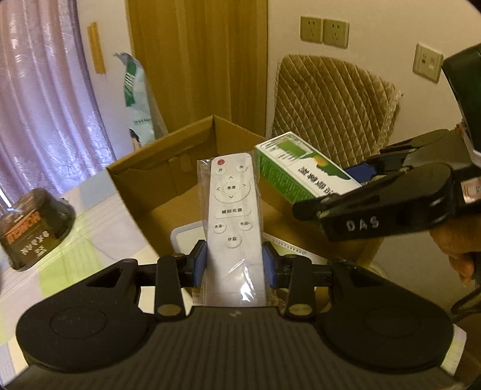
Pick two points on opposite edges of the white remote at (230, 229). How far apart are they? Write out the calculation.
Real span ≈ 3.7 cm
Endpoints: (207, 229), (260, 229)
Span in the image = 260 − 207 = 53 px
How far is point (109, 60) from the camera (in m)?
0.563
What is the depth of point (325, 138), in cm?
66.3
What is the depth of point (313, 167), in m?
0.203
